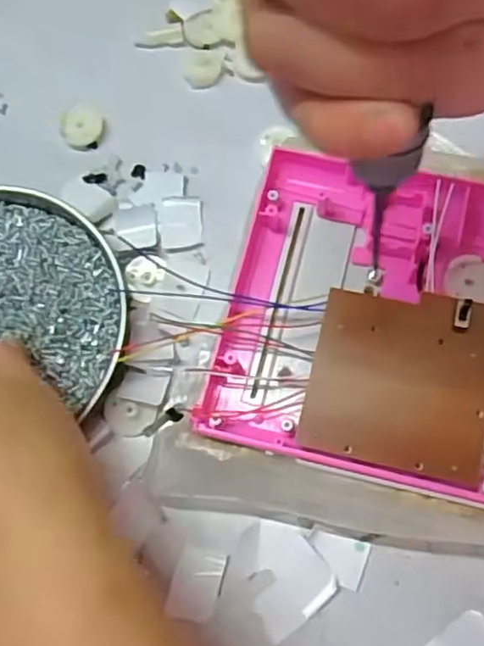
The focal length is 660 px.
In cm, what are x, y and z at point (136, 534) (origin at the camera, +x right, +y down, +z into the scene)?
(-4.6, 9.3, 29.6)

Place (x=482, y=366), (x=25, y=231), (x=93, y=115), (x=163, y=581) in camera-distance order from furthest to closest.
(x=93, y=115) → (x=25, y=231) → (x=163, y=581) → (x=482, y=366)

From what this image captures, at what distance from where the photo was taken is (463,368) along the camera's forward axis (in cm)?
26.2

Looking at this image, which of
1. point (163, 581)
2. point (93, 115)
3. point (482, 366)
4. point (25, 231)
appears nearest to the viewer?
point (482, 366)

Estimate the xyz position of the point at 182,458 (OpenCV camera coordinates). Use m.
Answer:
(-0.024, 0.056, 0.276)

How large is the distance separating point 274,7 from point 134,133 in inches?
9.25

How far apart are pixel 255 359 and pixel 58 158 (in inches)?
6.37

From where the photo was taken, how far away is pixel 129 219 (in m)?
0.337

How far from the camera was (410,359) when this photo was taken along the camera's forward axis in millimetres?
267

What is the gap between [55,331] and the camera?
31.4cm

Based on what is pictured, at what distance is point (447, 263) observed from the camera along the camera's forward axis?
286 millimetres

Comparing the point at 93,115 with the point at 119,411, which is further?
the point at 93,115

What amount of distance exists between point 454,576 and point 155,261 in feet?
0.652

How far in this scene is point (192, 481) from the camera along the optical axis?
0.275m

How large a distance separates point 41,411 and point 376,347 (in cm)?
13.2

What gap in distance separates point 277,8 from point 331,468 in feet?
0.574

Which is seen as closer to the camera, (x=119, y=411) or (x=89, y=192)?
(x=119, y=411)

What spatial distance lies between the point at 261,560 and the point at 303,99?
8.12 inches

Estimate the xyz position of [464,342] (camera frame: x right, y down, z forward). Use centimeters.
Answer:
(9.1, 0.8, 26.5)

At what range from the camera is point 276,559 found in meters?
0.285

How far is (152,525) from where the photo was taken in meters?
0.296

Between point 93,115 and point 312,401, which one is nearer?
point 312,401

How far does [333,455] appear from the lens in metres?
0.259
